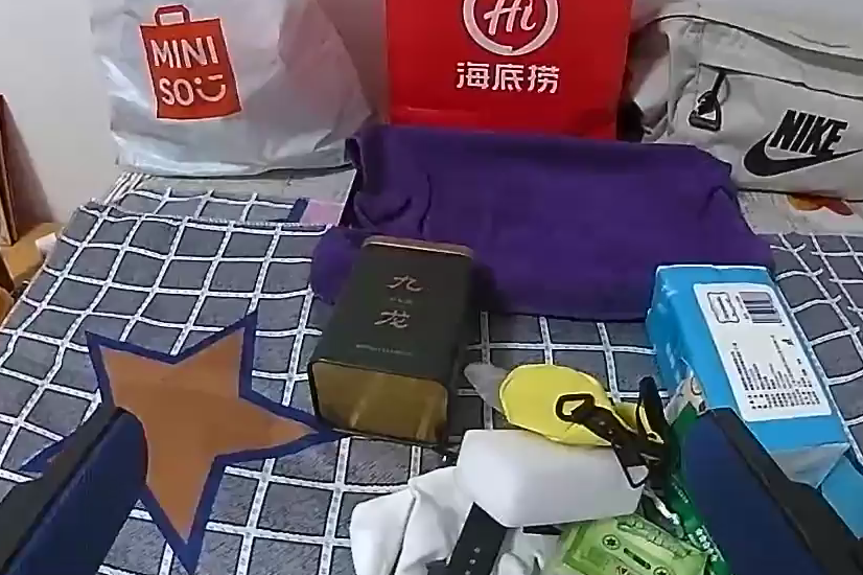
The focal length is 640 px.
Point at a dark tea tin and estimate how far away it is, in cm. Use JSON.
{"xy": [392, 341], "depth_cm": 35.4}
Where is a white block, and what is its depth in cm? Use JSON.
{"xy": [549, 472], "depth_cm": 26.4}
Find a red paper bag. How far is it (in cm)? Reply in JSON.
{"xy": [512, 6], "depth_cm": 55.1}
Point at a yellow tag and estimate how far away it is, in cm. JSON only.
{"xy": [549, 398], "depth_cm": 29.8}
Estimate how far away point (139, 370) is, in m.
0.403
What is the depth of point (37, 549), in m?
0.067
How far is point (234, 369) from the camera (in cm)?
41.0
